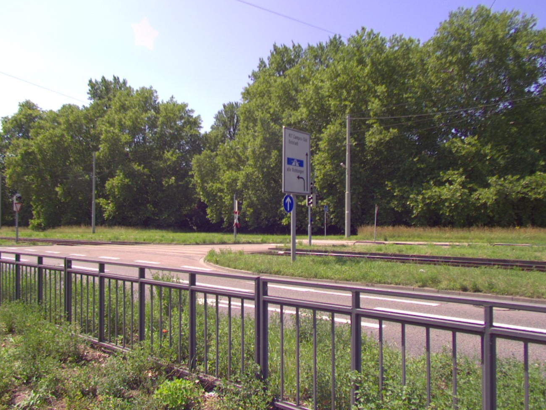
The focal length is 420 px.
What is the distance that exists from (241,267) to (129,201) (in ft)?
165

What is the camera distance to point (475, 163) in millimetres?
40938

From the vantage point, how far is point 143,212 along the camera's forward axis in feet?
205

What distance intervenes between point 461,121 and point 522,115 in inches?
247

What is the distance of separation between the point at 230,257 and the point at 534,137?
3747cm

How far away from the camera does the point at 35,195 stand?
212 ft

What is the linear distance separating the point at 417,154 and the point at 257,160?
17.3 m

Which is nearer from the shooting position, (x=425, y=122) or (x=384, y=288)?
(x=384, y=288)

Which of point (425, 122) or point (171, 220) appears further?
point (171, 220)

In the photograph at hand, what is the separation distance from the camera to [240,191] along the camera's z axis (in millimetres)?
49399

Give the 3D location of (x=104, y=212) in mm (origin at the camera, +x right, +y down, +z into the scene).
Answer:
(-25628, 1044, 61599)

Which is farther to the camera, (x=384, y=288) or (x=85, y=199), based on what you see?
(x=85, y=199)

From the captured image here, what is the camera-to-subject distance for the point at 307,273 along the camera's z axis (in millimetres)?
12462

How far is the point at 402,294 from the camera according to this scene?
1015 cm

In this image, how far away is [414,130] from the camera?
5139 cm

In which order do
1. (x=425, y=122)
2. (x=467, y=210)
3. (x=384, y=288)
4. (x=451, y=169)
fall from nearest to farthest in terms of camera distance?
(x=384, y=288), (x=467, y=210), (x=451, y=169), (x=425, y=122)

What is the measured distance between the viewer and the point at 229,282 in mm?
11498

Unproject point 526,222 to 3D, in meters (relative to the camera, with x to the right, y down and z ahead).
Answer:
(22.45, 1.52, 39.86)

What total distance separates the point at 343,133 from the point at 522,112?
18185mm

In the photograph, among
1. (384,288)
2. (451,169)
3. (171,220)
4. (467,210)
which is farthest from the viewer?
(171,220)

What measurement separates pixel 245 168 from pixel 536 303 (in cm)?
4762

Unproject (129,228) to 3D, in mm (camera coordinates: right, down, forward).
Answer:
(-22152, 3473, 62733)

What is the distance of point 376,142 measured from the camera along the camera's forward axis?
136 ft
